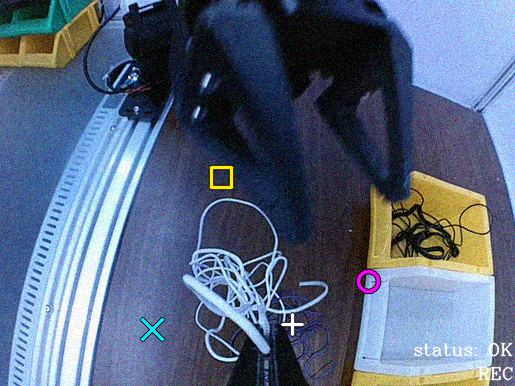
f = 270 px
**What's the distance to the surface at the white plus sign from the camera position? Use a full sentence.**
The depth at the surface at the white plus sign is 11.4 inches.

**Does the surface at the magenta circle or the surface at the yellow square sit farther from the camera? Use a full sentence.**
Looking at the surface at the magenta circle and the surface at the yellow square, the one further back is the surface at the yellow square.

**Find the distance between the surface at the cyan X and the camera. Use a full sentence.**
The camera is separated from the surface at the cyan X by 10.5 inches.

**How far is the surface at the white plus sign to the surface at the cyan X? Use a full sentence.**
Going straight from the surface at the white plus sign to the surface at the cyan X covers 6.3 inches.

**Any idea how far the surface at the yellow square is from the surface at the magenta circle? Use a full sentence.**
The distance from the surface at the yellow square to the surface at the magenta circle is 8.9 inches.

